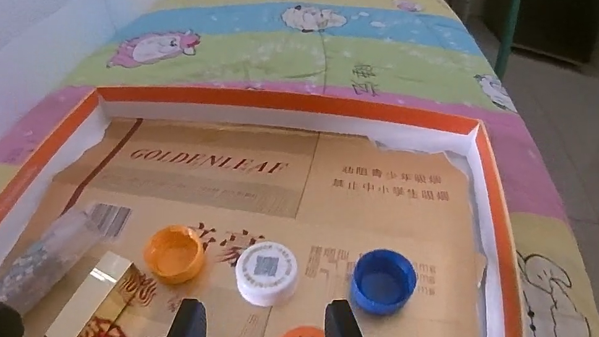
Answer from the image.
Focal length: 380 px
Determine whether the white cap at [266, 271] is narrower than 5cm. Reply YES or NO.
YES
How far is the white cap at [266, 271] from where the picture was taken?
17.6cm or so.
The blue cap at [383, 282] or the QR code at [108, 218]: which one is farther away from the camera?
The QR code is further.
